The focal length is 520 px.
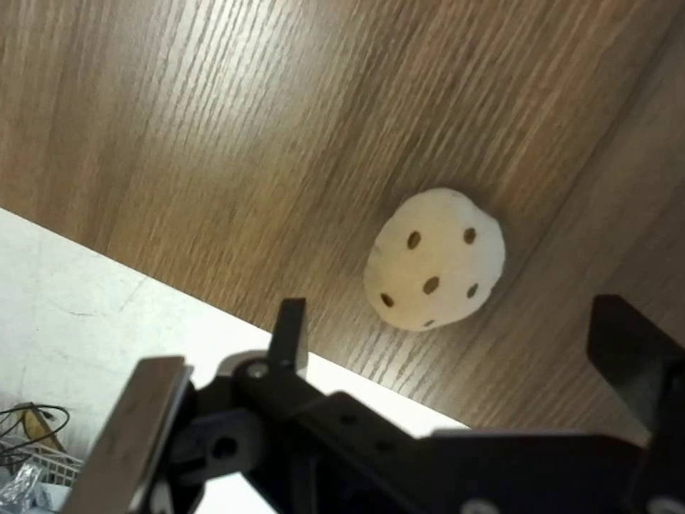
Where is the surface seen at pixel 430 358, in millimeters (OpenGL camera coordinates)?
(39, -45, -228)

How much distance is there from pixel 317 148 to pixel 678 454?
0.502ft

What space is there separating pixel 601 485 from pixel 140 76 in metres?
0.197

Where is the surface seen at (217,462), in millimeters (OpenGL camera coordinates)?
(-27, -44, -114)

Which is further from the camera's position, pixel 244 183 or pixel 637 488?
pixel 244 183

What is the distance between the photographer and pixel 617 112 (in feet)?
0.571

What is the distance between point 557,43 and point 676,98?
4.3 cm

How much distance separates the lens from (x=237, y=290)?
0.233 meters

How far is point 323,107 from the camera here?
192 millimetres

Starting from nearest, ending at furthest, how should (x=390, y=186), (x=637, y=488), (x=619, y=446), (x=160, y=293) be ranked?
(x=637, y=488)
(x=619, y=446)
(x=390, y=186)
(x=160, y=293)

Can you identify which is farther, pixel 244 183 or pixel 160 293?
pixel 160 293

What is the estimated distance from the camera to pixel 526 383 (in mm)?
224

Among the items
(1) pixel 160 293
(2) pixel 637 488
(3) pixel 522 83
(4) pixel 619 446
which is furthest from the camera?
(1) pixel 160 293

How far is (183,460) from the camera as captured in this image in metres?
0.105

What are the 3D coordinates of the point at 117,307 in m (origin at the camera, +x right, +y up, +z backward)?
(-0.463, -0.104, -1.098)

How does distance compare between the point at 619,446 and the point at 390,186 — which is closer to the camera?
the point at 619,446

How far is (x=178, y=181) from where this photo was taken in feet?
0.707

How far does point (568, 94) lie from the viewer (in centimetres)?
17.5

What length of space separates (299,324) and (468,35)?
0.112 metres

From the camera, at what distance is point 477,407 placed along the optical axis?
234 mm

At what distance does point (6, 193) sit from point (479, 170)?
0.659 feet

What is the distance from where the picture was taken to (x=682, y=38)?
0.532 feet

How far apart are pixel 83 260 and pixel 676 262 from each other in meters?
1.086
